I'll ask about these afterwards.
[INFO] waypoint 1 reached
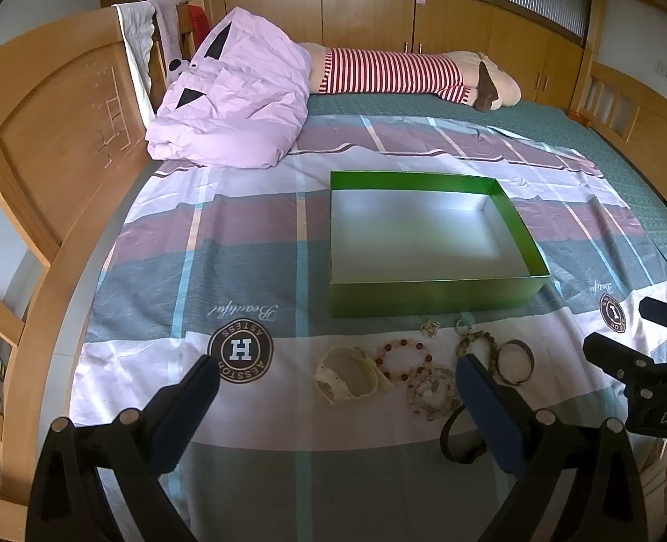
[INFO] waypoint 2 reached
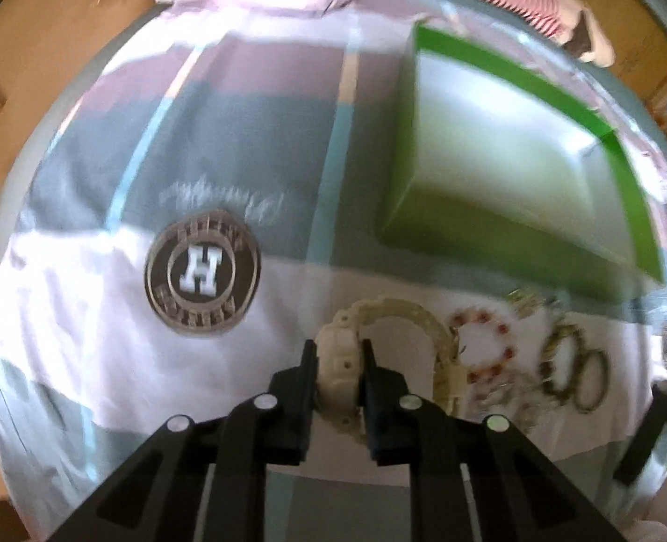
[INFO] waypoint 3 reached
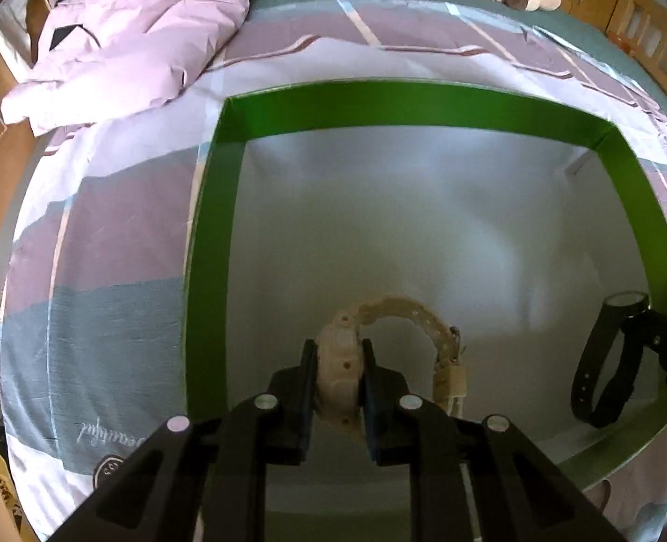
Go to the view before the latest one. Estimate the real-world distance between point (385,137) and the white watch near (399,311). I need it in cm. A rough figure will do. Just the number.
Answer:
16
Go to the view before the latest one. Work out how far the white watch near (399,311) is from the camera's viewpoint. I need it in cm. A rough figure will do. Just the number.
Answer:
13
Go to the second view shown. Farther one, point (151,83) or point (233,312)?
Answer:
point (151,83)
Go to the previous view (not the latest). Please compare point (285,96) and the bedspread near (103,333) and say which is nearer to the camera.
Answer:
bedspread near (103,333)
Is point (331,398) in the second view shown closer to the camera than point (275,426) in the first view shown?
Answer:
Yes
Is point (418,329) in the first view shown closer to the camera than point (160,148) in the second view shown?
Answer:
No
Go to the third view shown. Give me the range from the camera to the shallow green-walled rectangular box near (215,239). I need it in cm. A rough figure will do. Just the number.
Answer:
11
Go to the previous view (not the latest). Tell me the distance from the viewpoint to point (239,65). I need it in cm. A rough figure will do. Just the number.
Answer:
24
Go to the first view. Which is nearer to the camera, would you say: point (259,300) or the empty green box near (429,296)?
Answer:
empty green box near (429,296)
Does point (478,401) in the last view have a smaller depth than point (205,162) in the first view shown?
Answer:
Yes
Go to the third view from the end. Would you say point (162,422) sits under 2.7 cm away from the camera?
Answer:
No
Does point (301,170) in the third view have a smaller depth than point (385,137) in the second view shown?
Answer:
Yes
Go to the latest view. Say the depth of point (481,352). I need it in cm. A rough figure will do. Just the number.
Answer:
14
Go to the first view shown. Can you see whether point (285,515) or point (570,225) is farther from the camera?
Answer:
point (570,225)
